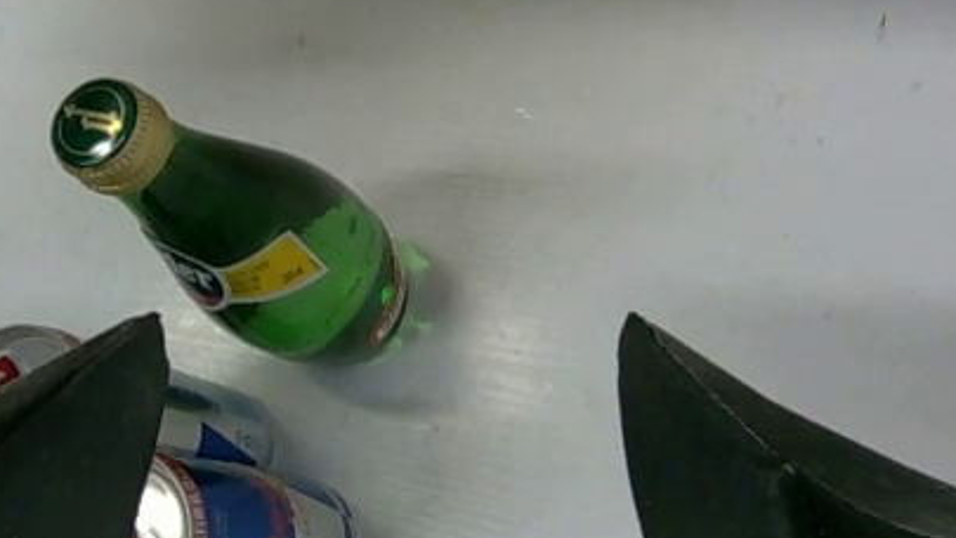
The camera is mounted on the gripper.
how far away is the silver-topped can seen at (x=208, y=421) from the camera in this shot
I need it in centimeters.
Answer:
33.4
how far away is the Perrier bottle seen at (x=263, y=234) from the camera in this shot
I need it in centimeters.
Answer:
27.9
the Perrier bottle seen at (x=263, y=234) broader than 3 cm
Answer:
Yep
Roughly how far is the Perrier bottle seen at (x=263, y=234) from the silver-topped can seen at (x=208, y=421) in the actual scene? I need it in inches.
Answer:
3.6
